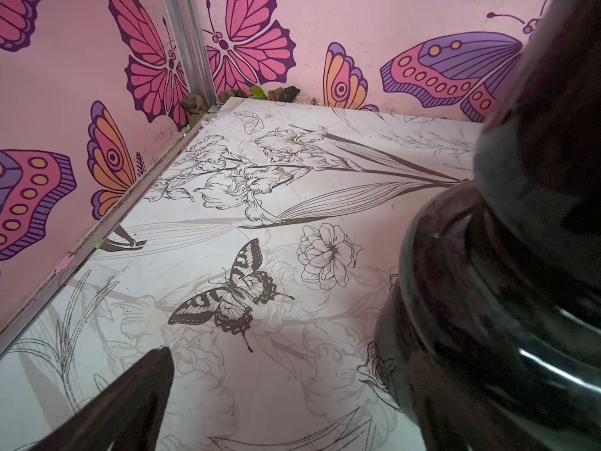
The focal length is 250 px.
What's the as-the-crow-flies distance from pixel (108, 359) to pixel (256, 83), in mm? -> 407 mm
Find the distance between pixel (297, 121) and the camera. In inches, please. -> 14.1 in
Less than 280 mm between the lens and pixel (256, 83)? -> No
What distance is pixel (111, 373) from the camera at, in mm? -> 161 mm
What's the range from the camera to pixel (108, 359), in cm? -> 16.6 cm
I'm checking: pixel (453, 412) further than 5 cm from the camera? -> Yes
